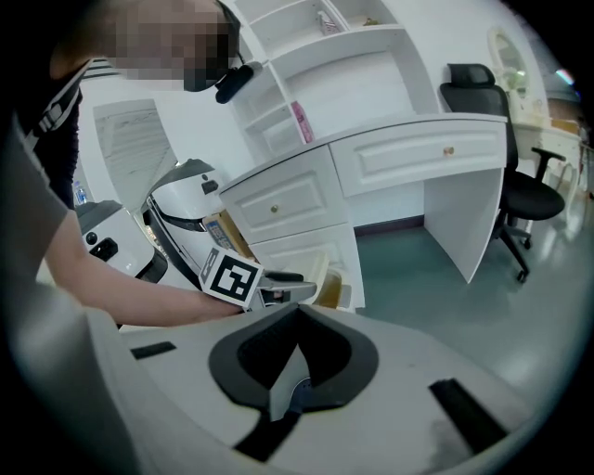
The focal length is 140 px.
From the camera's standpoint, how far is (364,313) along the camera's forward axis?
0.645 meters

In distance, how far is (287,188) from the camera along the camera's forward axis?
0.386 metres

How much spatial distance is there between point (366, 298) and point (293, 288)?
0.695m

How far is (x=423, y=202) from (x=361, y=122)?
76.8 cm

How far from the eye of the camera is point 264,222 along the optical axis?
0.467 meters

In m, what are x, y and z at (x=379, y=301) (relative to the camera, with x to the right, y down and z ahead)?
(0.458, 0.383, 0.662)

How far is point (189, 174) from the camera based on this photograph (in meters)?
0.777

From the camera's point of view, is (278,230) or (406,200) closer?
(278,230)

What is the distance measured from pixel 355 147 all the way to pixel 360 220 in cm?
92.9

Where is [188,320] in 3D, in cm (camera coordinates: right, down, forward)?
(-16.6, 13.6, 16.1)

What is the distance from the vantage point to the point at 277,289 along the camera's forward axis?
0.687ft

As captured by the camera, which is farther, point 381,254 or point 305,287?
point 381,254

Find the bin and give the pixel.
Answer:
[327,277]

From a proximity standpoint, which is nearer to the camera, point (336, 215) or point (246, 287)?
point (246, 287)

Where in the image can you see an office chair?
[519,185]

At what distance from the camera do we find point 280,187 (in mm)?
388

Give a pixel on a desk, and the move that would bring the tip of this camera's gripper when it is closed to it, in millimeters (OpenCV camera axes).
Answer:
(408, 159), offset (288, -237, 162)

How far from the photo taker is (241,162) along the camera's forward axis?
1077 mm

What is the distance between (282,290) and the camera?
0.704 ft

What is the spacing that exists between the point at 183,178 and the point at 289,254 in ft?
2.854
